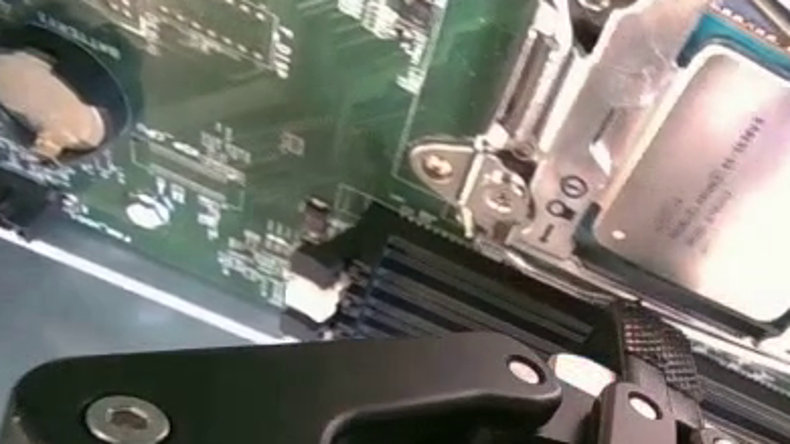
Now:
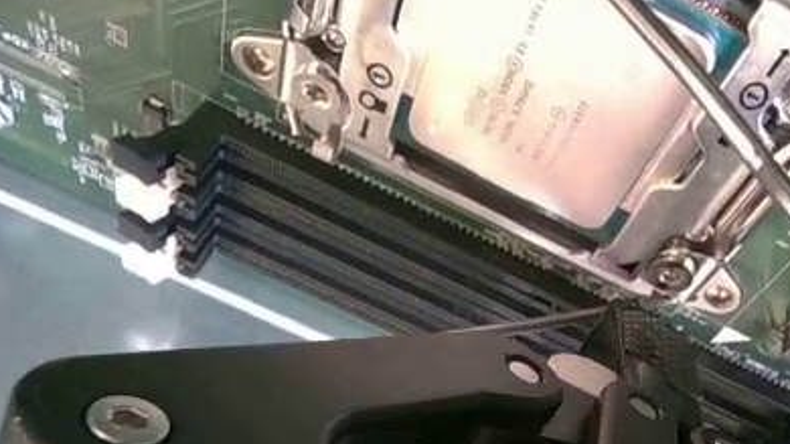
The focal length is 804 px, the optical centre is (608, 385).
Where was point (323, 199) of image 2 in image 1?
[485, 294]
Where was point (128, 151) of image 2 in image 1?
[309, 258]
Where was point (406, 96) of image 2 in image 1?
[595, 204]
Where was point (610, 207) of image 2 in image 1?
[788, 302]
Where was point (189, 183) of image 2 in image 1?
[359, 284]
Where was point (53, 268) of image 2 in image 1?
hidden
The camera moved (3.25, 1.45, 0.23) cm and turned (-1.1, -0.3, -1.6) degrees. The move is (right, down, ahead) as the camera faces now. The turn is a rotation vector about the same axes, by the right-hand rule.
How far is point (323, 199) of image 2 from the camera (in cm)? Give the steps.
In image 1: (485, 294)
Lens distortion: small
Without the rotation = (485, 294) rotated by (1.1, 0.3, 1.6) degrees = (492, 275)
Disparity in x = 492 - 323 = 169 px
Pixels from centre = 492 - 608 = -116 px
Depth = (focal length × move right - pixels from centre × move ahead) / disparity = (804 × 3.25 - (-116) × 0.23) / 169 = (2613 - (-26.68)) / 169 = 2639.68 / 169 = 15.6 cm
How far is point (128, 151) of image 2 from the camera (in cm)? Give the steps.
In image 1: (309, 258)
Lens distortion: small
Without the rotation = (309, 258) rotated by (1.1, 0.3, 1.6) degrees = (317, 234)
Disparity in x = 317 - 128 = 189 px
Pixels from centre = 317 - 608 = -291 px
Depth = (focal length × move right - pixels from centre × move ahead) / disparity = (804 × 3.25 - (-291) × 0.23) / 189 = (2613 - (-66.93)) / 189 = 2679.93 / 189 = 14.2 cm
